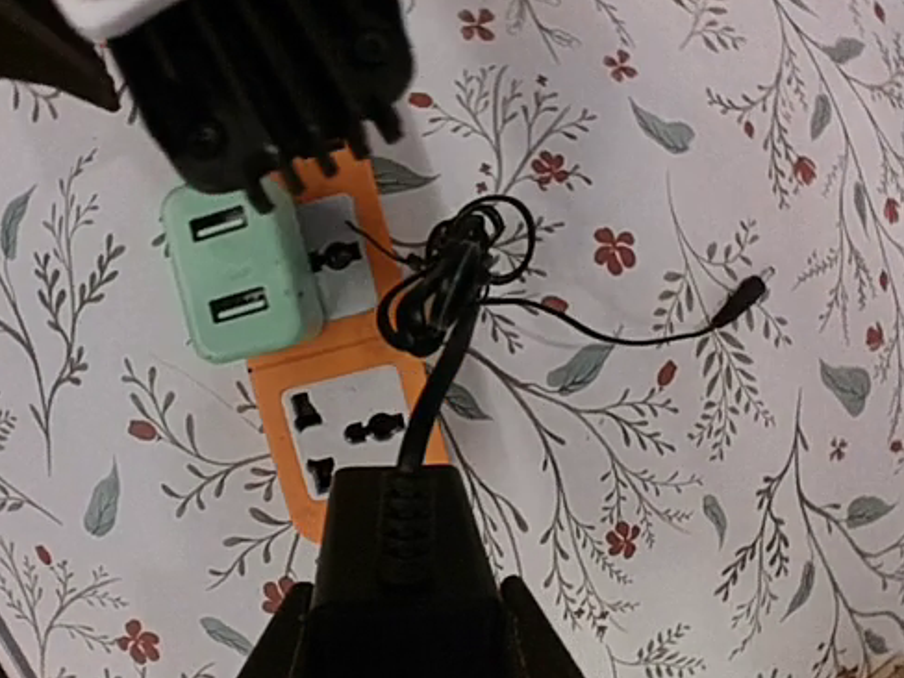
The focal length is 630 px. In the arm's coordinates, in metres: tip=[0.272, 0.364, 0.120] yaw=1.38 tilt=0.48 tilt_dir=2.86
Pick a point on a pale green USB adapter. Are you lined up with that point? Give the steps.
Pale green USB adapter: pixel (241, 265)
Spot straight below the gripper: (406, 608)
Gap right in the picture ≈ -0.032 m
Gap up in the picture ≈ 0.058 m
Picture right, in the arm's axes = (cos(yaw), sin(yaw)) = (cos(1.38), sin(1.38)) = (0.190, 0.982)
Picture up, in the arm's axes = (-sin(yaw), cos(yaw)) = (-0.982, 0.190)
Move = gap right * picture right + gap up * picture up = -0.032 * (0.190, 0.982) + 0.058 * (-0.982, 0.190) = (-0.063, -0.020) m
Target = tip + move = (0.272, 0.364) + (-0.063, -0.020) = (0.209, 0.344) m
Distance to move = sqrt((-0.063)^2 + (-0.020)^2) = 0.066 m
Lined up (within 0.02 m)? 0.066 >= 0.02, so no
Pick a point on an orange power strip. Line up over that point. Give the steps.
Orange power strip: pixel (349, 349)
Spot straight below the gripper: (406, 608)
Gap right in the picture ≈ -0.011 m
Gap up in the picture ≈ 0.038 m
Picture right, in the arm's axes = (cos(yaw), sin(yaw)) = (cos(1.38), sin(1.38)) = (0.190, 0.982)
Picture up, in the arm's axes = (-sin(yaw), cos(yaw)) = (-0.982, 0.190)
Move = gap right * picture right + gap up * picture up = -0.011 * (0.190, 0.982) + 0.038 * (-0.982, 0.190) = (-0.039, -0.004) m
Target = tip + move = (0.272, 0.364) + (-0.039, -0.004) = (0.233, 0.360) m
Distance to move = sqrt((-0.039)^2 + (-0.004)^2) = 0.039 m
Lined up before the move (within 0.02 m)? 0.039 >= 0.02, so no
